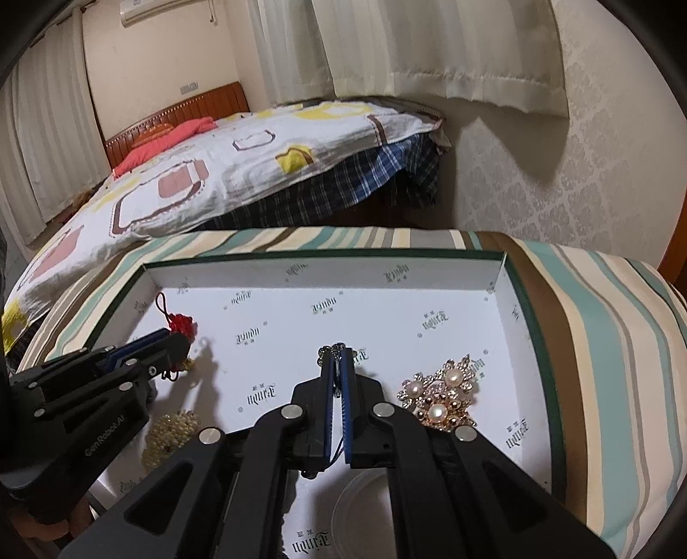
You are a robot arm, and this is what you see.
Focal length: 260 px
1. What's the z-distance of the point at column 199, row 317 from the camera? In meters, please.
0.197 m
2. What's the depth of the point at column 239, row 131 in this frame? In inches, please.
27.3 in
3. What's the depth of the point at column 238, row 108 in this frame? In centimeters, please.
185.0 cm
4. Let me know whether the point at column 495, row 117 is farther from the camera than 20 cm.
yep
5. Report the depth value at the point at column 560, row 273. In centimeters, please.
18.0 cm
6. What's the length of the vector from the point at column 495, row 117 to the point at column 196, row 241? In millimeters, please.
715 mm
